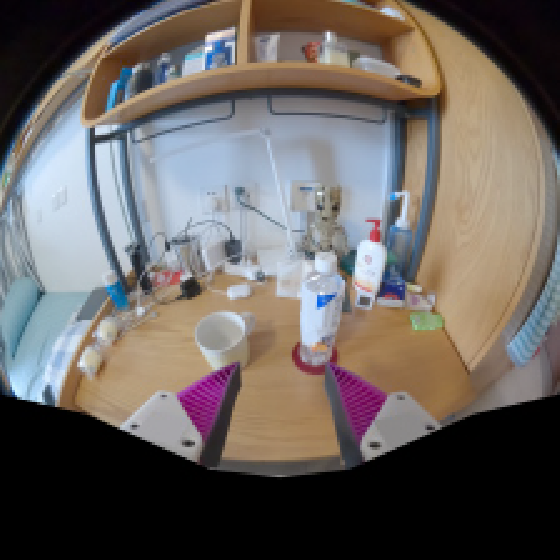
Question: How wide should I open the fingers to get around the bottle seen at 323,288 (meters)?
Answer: I'd put it at 0.056 m.

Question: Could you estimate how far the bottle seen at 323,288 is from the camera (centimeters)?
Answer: Close to 27.8 cm.

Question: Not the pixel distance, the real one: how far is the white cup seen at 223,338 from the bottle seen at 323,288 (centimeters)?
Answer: I get 22.5 cm.

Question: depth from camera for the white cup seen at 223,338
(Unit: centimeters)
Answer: 39.4 cm.

